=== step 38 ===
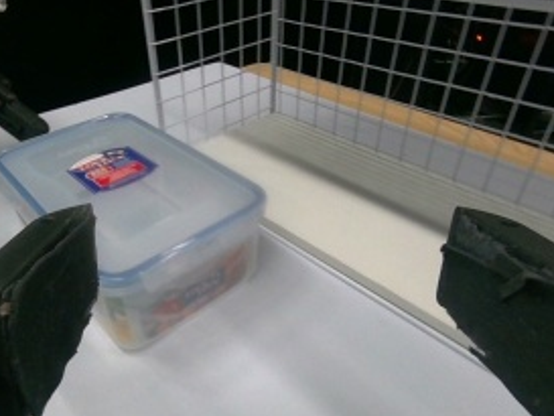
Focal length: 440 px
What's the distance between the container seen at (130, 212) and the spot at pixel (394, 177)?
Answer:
approx. 0.243 metres
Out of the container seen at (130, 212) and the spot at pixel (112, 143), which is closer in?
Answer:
the container seen at (130, 212)
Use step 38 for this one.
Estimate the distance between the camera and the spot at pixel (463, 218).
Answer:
approx. 0.093 metres
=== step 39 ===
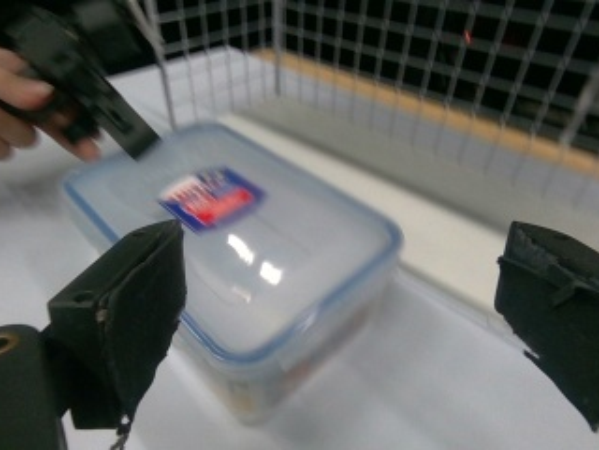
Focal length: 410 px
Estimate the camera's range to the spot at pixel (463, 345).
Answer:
approx. 0.247 metres
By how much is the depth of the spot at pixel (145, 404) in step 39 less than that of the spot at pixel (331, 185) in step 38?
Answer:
0.177 metres
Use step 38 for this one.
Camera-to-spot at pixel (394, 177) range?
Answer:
approx. 0.405 metres
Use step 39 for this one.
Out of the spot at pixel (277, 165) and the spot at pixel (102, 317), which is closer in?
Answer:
the spot at pixel (102, 317)
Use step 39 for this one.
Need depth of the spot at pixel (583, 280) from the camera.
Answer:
approx. 0.071 metres
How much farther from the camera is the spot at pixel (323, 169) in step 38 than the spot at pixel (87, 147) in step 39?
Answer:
0.102 metres
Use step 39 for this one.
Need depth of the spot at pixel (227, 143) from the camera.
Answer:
approx. 0.308 metres
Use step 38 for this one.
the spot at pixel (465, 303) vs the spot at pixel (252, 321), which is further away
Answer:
the spot at pixel (252, 321)
